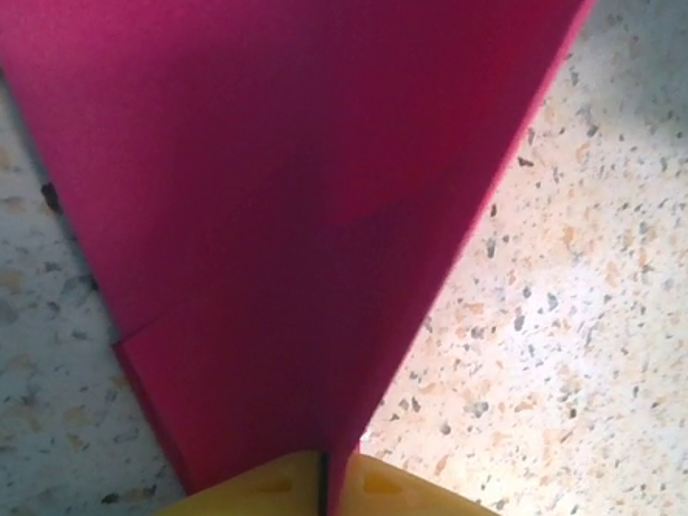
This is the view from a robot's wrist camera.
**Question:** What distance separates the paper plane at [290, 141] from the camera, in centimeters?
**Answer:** 8.9 cm

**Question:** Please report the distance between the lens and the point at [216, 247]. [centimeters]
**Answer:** 8.4 cm

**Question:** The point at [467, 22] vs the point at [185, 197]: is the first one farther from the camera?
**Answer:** yes

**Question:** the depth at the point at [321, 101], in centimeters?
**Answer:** 9.1 cm

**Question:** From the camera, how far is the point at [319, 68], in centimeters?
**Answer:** 9.0 cm

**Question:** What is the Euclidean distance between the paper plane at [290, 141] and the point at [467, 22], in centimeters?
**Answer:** 3.8 cm

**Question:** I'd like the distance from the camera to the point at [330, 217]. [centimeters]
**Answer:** 9.3 cm

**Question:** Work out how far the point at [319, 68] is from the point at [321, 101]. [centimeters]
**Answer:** 0.5 cm

